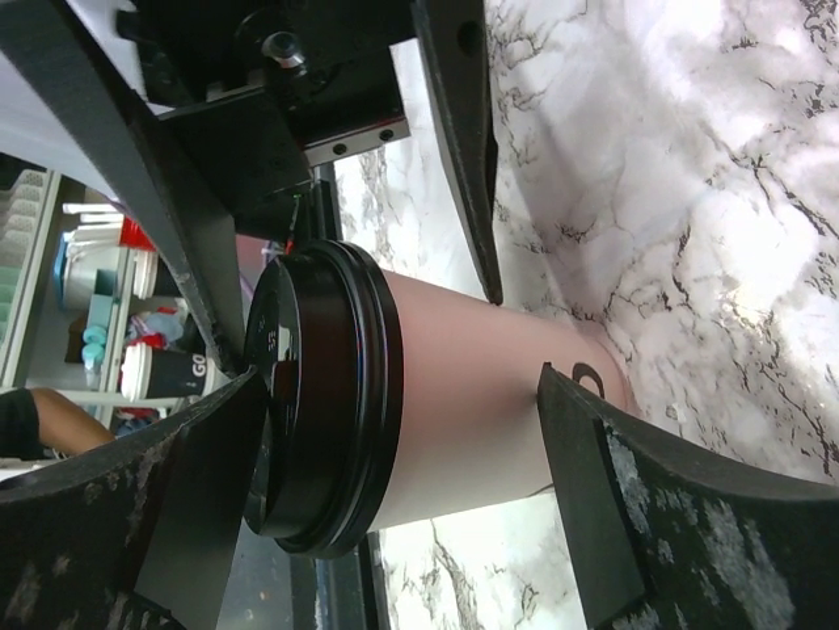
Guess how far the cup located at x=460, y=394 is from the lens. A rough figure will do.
Relative to the camera, the cup located at x=460, y=394 sits at a depth of 5 inches.
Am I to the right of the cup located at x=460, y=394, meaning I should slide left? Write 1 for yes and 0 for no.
0
